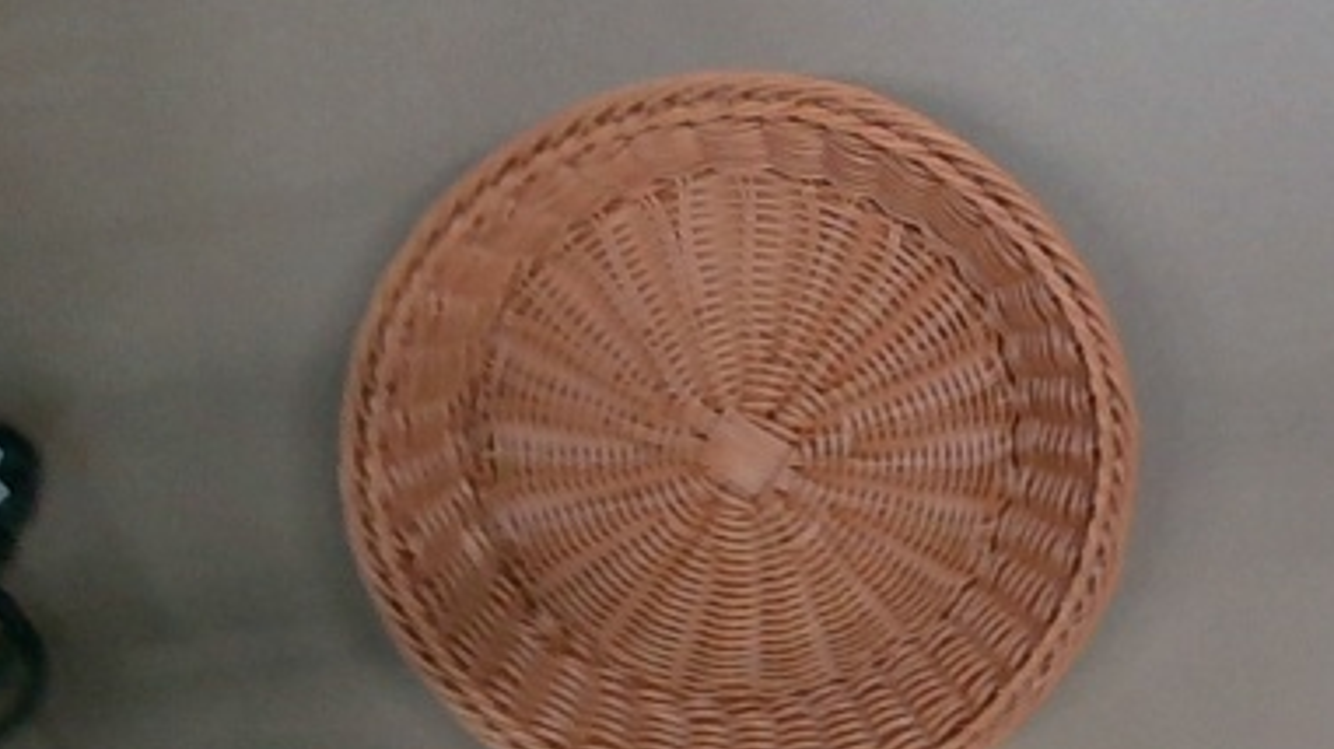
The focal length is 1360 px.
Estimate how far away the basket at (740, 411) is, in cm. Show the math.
Actual size ≈ 29.0 cm
Opposite edges: (344, 451), (1132, 451)
Apparent size = 1132 - 344 = 788 px
Distance = focal length * actual size / apparent size = 1360 * 29.0 / 788 = 50.1 cm
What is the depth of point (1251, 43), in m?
0.523
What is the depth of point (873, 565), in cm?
55.6
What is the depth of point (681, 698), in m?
0.568
